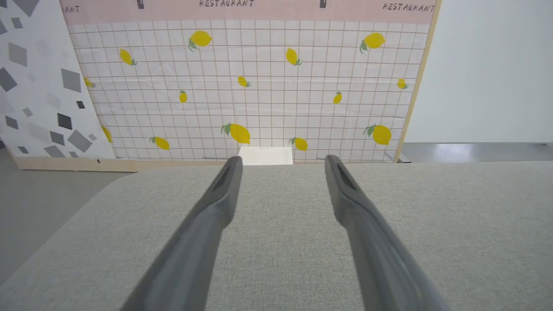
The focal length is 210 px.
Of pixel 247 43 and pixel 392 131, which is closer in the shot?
pixel 247 43

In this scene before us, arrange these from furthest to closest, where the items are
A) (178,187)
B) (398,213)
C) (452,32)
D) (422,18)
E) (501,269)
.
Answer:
(452,32) → (422,18) → (178,187) → (398,213) → (501,269)

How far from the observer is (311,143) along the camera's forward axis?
896 mm

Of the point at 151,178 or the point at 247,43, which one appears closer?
the point at 151,178

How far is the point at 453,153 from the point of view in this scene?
40.42 inches

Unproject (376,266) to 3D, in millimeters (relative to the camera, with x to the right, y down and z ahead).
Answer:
(33, 38, 67)

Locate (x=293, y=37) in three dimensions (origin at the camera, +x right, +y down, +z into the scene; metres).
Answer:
(0.065, -0.371, 0.715)

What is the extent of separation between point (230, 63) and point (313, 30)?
0.986 ft

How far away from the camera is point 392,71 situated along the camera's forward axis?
0.759 meters

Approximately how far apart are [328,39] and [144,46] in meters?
0.633

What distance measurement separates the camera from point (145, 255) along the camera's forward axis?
0.750 feet

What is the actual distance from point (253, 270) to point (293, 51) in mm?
703

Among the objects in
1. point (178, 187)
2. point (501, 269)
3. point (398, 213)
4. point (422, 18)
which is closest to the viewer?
point (501, 269)

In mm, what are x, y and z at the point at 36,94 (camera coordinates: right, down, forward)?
(-945, -210, 801)

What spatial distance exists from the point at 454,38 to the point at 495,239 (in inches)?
38.79

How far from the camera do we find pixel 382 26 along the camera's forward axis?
2.281 feet

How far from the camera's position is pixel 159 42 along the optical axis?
0.721m

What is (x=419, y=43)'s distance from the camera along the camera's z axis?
716 mm

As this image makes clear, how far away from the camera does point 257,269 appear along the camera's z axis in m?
0.206

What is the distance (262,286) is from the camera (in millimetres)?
192

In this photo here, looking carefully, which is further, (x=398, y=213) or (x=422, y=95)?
(x=422, y=95)

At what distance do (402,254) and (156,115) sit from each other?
0.948m

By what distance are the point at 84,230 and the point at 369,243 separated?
1.159ft
